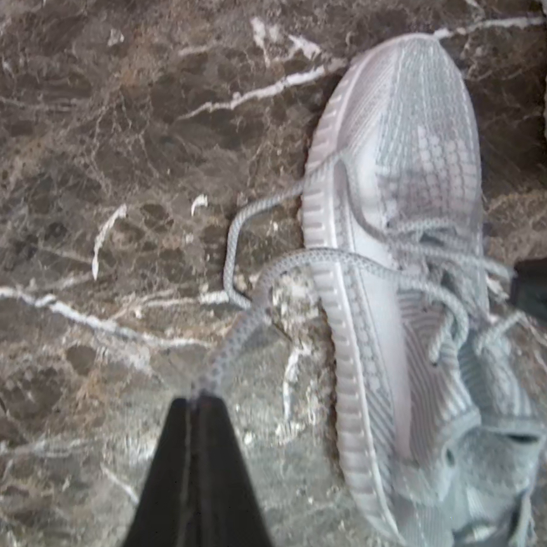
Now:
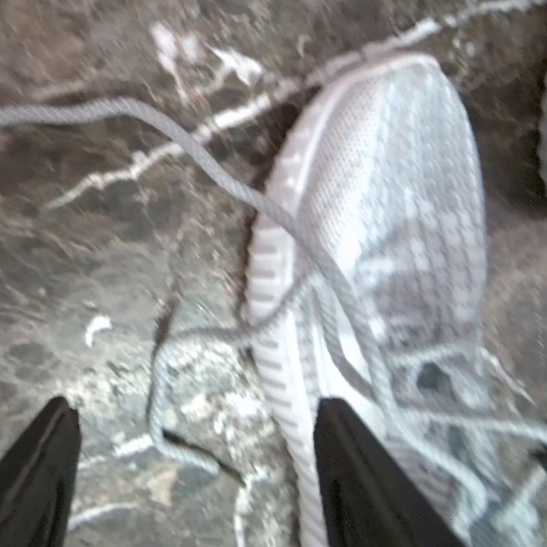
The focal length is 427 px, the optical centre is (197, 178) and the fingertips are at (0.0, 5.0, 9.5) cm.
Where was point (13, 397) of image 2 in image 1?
[141, 239]
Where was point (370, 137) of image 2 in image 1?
[387, 80]
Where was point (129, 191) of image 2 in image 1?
[228, 116]
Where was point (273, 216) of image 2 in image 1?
[322, 137]
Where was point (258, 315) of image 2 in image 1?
[308, 203]
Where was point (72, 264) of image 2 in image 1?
[188, 157]
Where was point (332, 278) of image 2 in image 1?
[359, 169]
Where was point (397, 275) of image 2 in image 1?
[409, 173]
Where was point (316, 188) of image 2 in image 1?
[351, 114]
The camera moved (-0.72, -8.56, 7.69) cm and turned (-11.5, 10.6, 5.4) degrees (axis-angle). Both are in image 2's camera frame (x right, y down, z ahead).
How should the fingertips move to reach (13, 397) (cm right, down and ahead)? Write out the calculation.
Same point in image 1: (141, 239)
Lens distortion: small
With the camera's turn undone = (141, 239) rotated by (11.5, -10.6, -5.4) degrees = (61, 162)
Parallax in y = 162 - 397 = -235 px
Pixels from centre = 162 - 178 = -16 px
Depth = (focal length * move down - pixels from centre * move ahead) / parallax = (427 * (-8.56) - (-16) * 7.69) / (-235) = (-3655.12 - (-123.04)) / (-235) = -3532.08 / (-235) = 15.0 cm
Right of the camera ~ -6.5 cm
Down from the camera ~ 7.3 cm
Offset = (right, down, depth) - fingertips = (-6.5, 7.3, 15.0) - (0.0, 5.0, 9.5) = (-6.5, 2.3, 5.5) cm
Between the fingers? no
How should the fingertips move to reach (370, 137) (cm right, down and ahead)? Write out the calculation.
Same point in image 1: (387, 80)
Lens distortion: small
With the camera's turn undone = (387, 80) rotated by (11.5, -10.6, -5.4) degrees = (294, -21)
Parallax in y = -21 - 137 = -158 px
Pixels from centre = -21 - 178 = -199 px
Depth = (focal length * move down - pixels from centre * move ahead) / parallax = (427 * (-8.56) - (-199) * 7.69) / (-158) = (-3655.12 - (-1530.31)) / (-158) = -2124.81 / (-158) = 13.4 cm
Right of the camera = (x - centre x) * depth / focal length = (370 - 197) * 13.4 / 427 = 5.4 cm
Down from the camera = (y - centre y) * depth / focal length = (137 - 178) * 13.4 / 427 = -1.3 cm
Offset = (right, down, depth) - fingertips = (5.4, -1.3, 13.4) - (0.0, 5.0, 9.5) = (5.4, -6.3, 3.9) cm
Between the fingers? no
